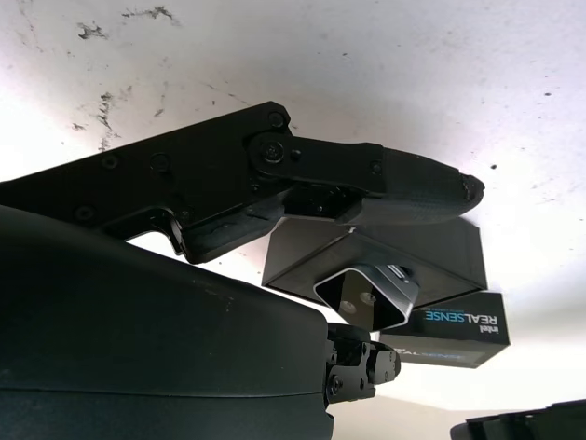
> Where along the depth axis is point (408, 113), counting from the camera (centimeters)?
14.4 centimeters
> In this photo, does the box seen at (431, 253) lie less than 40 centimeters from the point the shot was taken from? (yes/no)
yes
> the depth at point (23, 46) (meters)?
0.142 meters
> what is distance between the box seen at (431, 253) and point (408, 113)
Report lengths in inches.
2.6 inches
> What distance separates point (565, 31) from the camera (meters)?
0.110 meters
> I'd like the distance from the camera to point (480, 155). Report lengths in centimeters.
15.7 centimeters
